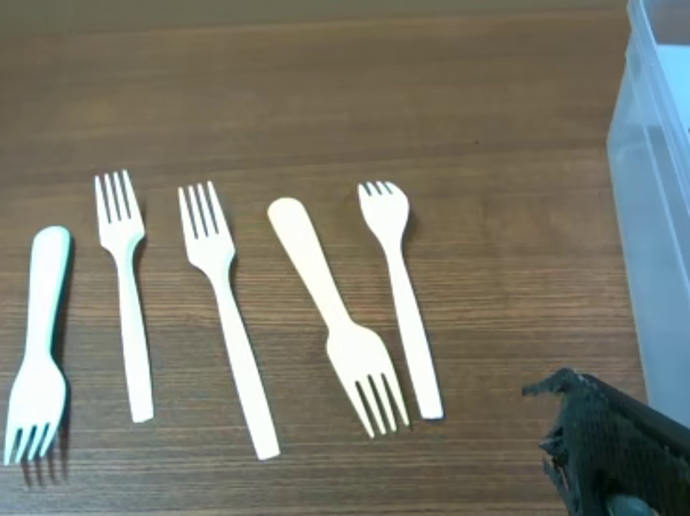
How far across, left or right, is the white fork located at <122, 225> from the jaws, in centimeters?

Left 9.2 centimeters

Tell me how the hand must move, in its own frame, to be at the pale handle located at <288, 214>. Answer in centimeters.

Right 1.1 centimeters / down 10.5 centimeters / forward 25.5 centimeters

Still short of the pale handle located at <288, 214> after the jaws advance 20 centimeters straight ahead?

Yes

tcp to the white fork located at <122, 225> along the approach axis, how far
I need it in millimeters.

256 millimeters

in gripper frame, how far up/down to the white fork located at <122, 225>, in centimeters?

Down 11.3 centimeters

